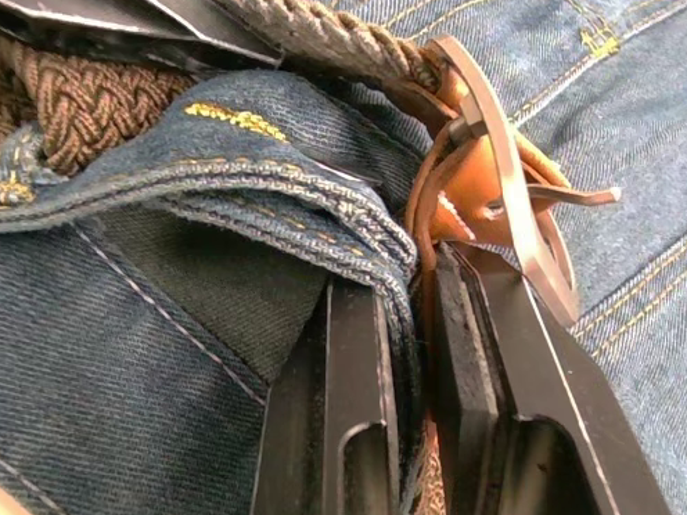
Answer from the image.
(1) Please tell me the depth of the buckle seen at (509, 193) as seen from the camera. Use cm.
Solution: 8.0 cm
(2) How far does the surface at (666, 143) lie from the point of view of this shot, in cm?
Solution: 13.8 cm
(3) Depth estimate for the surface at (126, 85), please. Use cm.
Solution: 9.3 cm
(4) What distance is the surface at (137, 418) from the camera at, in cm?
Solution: 8.9 cm
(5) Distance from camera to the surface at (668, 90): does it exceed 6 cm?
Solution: yes
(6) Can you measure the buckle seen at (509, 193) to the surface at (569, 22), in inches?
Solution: 3.5 in
